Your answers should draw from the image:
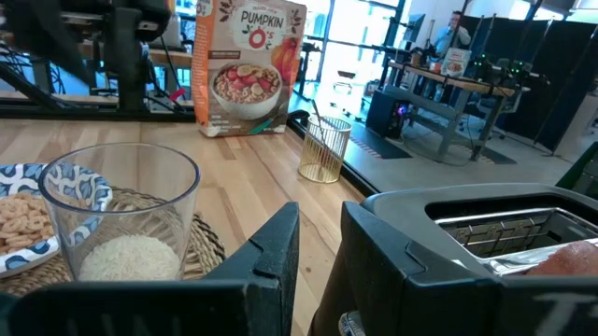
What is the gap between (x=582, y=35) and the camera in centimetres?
353.8

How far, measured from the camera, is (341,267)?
0.582 feet

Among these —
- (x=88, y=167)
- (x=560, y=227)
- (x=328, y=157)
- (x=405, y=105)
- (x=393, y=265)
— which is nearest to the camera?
(x=393, y=265)

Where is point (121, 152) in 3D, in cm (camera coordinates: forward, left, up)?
(20.6, 12.0, 1.0)

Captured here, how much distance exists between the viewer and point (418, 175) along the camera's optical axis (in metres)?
2.74

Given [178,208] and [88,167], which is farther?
[88,167]

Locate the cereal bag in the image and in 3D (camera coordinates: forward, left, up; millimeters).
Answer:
[248,64], at (622, 100, 211)

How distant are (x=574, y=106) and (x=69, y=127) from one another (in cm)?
496.7

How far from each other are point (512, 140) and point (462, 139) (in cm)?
155.1

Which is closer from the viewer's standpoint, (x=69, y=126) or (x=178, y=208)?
(x=178, y=208)

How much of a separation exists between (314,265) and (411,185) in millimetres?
2368

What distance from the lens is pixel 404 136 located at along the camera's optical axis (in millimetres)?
3699

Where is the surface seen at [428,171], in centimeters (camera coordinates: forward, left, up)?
(287.4, -125.0, -3.6)

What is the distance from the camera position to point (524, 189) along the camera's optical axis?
0.23m

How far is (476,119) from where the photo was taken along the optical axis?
3.56 m

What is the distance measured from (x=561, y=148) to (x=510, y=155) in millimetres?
743

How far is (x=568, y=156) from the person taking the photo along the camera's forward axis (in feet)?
12.37

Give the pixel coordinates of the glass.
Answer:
[121,219]

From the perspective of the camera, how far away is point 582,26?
352.6cm
